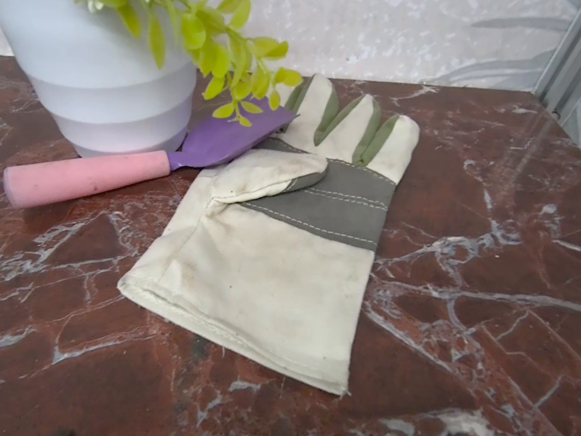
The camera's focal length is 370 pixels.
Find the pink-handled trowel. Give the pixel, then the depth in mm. (84, 180), 232 mm
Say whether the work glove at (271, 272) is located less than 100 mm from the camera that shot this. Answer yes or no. No
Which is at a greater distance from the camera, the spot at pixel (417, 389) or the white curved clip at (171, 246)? Not in this picture
